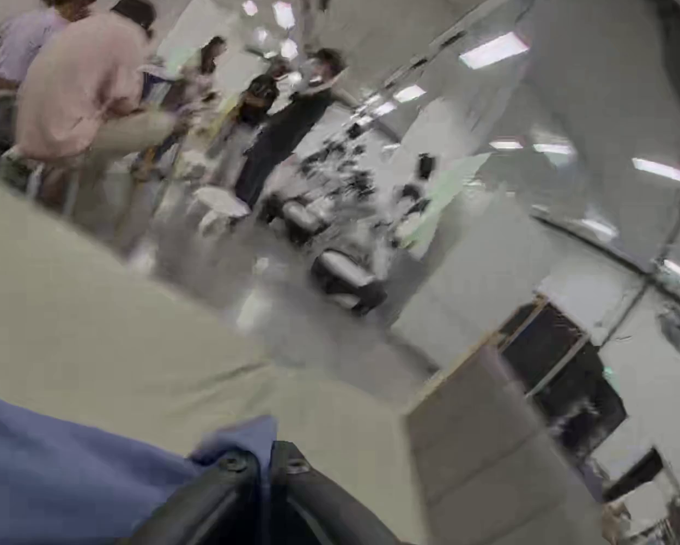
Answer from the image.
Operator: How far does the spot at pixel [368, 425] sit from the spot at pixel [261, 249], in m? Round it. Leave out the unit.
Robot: 2.44
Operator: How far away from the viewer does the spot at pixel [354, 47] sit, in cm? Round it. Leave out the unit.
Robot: 560
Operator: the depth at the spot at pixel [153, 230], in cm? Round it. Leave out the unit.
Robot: 196
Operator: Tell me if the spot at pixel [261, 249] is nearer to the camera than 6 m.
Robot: Yes.
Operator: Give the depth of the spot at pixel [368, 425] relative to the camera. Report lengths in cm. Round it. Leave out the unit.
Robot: 80
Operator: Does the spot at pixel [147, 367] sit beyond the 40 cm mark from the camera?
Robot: Yes.
